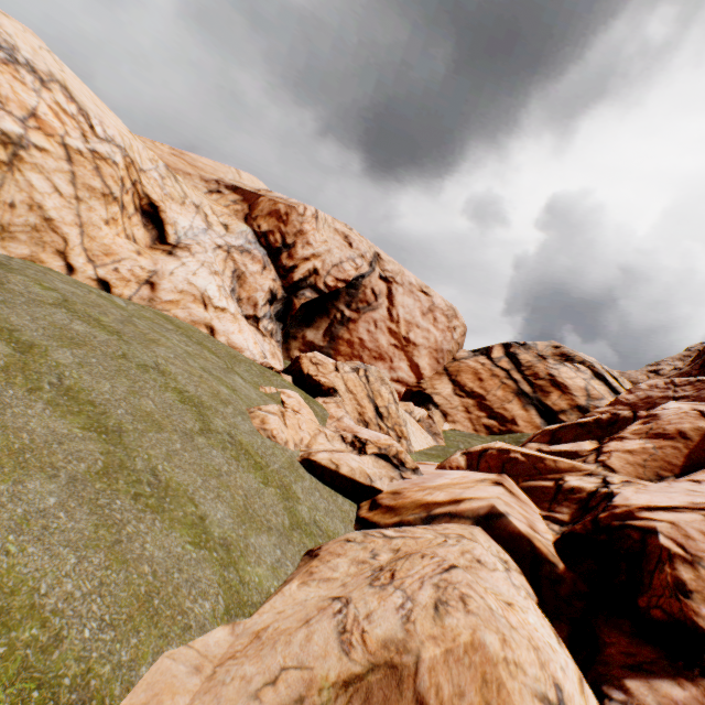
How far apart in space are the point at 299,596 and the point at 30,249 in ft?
61.8

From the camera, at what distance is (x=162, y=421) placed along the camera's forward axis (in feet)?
30.1

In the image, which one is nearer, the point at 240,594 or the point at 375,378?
the point at 240,594

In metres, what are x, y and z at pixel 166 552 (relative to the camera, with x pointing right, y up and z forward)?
(-3.25, -3.50, 6.18)

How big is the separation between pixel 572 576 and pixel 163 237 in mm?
26744

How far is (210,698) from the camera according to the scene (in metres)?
4.32

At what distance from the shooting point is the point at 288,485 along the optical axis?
33.6 ft

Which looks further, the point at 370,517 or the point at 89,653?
the point at 370,517

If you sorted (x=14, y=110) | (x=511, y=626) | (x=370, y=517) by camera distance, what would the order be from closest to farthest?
(x=511, y=626), (x=370, y=517), (x=14, y=110)

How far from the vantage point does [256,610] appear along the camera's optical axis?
6.41 meters

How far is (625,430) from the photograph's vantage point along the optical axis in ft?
51.3

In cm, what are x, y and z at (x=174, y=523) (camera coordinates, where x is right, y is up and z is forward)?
(-341, -328, 676)

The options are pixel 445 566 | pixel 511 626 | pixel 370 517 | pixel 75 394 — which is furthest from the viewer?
pixel 370 517

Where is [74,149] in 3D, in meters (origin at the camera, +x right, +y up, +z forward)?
(-13.36, 9.77, 16.94)

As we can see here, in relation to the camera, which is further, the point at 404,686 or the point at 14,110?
the point at 14,110

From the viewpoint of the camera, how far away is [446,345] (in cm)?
3972

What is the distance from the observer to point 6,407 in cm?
680

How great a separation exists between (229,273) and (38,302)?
1652 centimetres

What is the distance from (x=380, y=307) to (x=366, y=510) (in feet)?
88.0

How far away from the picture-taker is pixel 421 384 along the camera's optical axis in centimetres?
3612

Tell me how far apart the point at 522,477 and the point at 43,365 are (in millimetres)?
15834

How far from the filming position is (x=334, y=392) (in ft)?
68.0

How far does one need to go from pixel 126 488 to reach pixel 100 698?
328 centimetres
